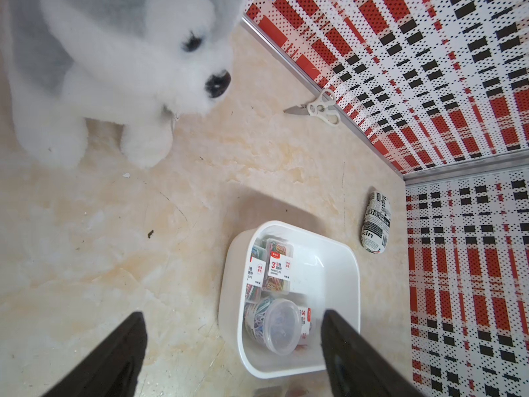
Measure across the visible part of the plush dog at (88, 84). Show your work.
True size ≈ 15.6 cm
Edges: (9, 84), (230, 84)
Size in pixels = 230 − 9 = 221 px
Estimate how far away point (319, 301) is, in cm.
39.6
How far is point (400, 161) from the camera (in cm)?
73.2
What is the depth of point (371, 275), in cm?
52.7
